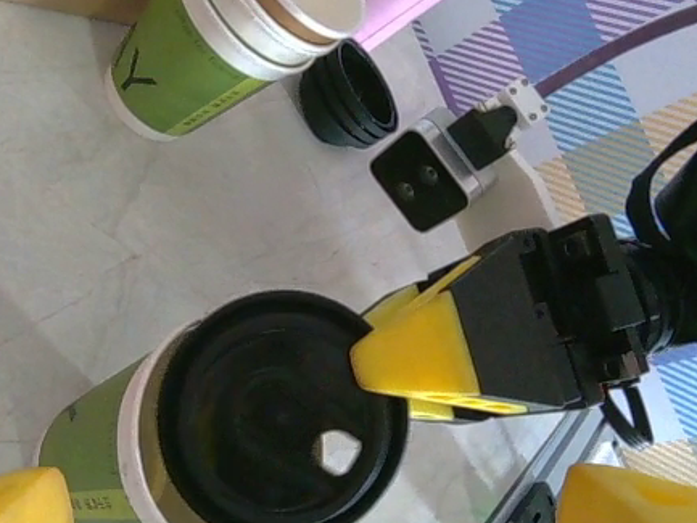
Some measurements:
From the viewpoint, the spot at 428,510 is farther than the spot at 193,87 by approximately 5 inches.
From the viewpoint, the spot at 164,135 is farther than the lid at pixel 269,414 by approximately 7 inches.
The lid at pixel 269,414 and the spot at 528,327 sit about 4 inches from each other.
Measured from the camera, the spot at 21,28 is 13 inches away.
